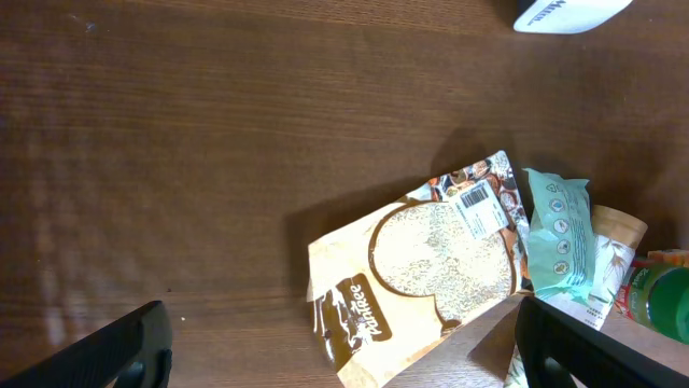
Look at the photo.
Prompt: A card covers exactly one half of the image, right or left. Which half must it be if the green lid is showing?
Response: left

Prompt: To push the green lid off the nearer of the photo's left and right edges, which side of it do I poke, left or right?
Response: left

